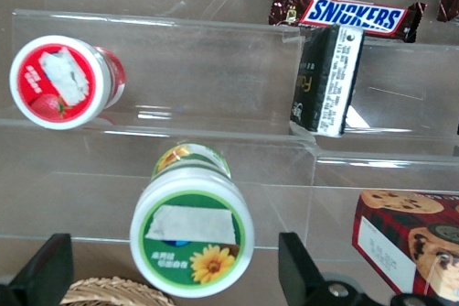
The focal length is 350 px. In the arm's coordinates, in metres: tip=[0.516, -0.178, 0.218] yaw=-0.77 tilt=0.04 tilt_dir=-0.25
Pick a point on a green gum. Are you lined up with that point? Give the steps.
Green gum: at (191, 227)
Spot straight below the gripper: (176, 238)
Error right in the picture ≈ 0.006 m
Error up in the picture ≈ 0.006 m
Picture right, in the arm's axes = (cos(yaw), sin(yaw)) = (cos(-0.77), sin(-0.77)) = (0.718, -0.696)
Picture up, in the arm's axes = (-sin(yaw), cos(yaw)) = (0.696, 0.718)
Move = error right × picture right + error up × picture up = 0.006 × (0.718, -0.696) + 0.006 × (0.696, 0.718) = (0.008, 0.000) m
Target = tip + move = (0.516, -0.178) + (0.008, 0.000) = (0.524, -0.178) m
Distance to move = √(0.008² + 0.000²) = 0.008 m
Lined up (within 0.02 m)? 0.008 < 0.02, so yes
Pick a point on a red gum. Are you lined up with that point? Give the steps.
Red gum: at (63, 81)
Spot straight below the gripper: (176, 238)
Error right in the picture ≈ -0.065 m
Error up in the picture ≈ 0.070 m
Picture right, in the arm's axes = (cos(yaw), sin(yaw)) = (cos(-0.77), sin(-0.77)) = (0.718, -0.696)
Picture up, in the arm's axes = (-sin(yaw), cos(yaw)) = (0.696, 0.718)
Move = error right × picture right + error up × picture up = -0.065 × (0.718, -0.696) + 0.070 × (0.696, 0.718) = (0.002, 0.096) m
Target = tip + move = (0.516, -0.178) + (0.002, 0.096) = (0.518, -0.082) m
Distance to move = √(0.002² + 0.096²) = 0.096 m
Lined up (within 0.02 m)? 0.096 ≥ 0.02, so no
